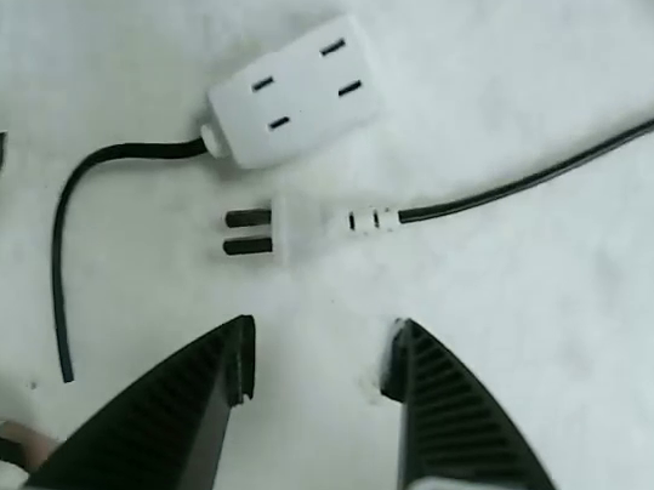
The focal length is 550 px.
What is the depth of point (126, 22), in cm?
19.0
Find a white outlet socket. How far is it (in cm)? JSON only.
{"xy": [293, 90], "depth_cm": 16.7}
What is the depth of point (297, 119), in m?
0.168
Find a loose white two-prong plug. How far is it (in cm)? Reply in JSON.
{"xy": [305, 223], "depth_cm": 18.4}
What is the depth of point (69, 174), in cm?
20.4
